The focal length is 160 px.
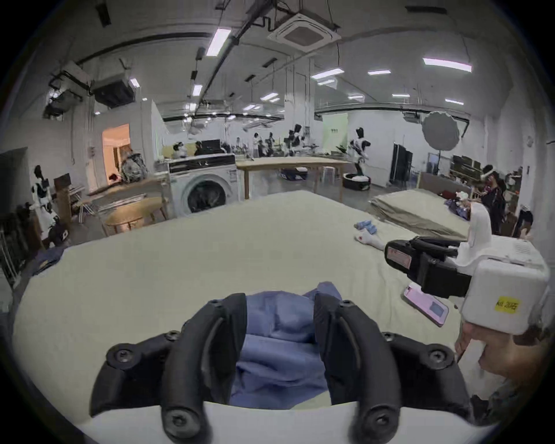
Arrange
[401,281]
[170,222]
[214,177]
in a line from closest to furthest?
1. [401,281]
2. [170,222]
3. [214,177]

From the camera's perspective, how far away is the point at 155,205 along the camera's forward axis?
1.337 metres

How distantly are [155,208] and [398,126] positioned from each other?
9.761m

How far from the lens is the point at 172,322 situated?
11.03 inches

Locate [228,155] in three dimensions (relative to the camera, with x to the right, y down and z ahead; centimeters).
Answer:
(-42.7, -57.5, 131.0)

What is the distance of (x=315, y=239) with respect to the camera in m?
0.625

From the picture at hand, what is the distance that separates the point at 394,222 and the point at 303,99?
6668 millimetres

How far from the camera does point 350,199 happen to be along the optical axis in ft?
10.069

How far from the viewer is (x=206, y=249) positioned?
1.805ft

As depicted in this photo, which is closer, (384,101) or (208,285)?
(208,285)

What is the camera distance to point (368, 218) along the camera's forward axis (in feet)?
2.659

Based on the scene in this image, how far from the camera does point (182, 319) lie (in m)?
0.294

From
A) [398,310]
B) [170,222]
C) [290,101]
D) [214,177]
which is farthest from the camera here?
[290,101]

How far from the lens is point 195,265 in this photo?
0.469 m

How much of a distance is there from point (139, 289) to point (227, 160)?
1.217m

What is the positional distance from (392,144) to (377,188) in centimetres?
137.2

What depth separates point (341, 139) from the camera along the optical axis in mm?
4394

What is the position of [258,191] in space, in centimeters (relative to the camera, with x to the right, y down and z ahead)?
(-43.7, -70.5, 365.6)

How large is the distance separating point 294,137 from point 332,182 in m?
1.632

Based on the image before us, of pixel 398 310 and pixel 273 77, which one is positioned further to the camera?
pixel 273 77

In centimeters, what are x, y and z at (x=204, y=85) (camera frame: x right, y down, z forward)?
(-303.8, -573.4, 483.9)

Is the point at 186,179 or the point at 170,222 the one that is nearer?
the point at 170,222

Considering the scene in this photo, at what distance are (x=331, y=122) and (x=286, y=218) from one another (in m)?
5.310
